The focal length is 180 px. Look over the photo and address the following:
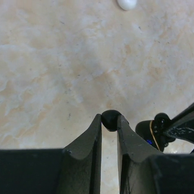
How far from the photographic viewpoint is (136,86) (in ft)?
1.087

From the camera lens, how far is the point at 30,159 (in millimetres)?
34

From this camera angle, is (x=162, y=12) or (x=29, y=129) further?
(x=162, y=12)

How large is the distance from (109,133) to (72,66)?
0.129 meters

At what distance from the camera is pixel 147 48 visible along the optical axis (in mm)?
349

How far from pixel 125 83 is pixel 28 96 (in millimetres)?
165

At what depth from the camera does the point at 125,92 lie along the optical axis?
31.9 cm

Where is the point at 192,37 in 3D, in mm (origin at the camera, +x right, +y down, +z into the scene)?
(240, -151, 419)

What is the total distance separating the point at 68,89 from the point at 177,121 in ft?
0.539

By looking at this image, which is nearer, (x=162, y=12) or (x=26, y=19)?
(x=26, y=19)

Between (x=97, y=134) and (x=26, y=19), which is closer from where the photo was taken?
(x=97, y=134)

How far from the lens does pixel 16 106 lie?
24.1cm

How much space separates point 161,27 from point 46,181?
1.336ft

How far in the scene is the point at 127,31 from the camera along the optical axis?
1.080ft

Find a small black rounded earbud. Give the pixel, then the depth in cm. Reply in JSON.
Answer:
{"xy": [111, 119], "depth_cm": 14.4}

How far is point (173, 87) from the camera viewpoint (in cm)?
37.7

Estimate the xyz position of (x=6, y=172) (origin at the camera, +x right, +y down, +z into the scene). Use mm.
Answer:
(-16, 14, 33)

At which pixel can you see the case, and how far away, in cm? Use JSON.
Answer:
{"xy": [150, 131], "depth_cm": 22.9}

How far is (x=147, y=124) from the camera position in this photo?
232mm
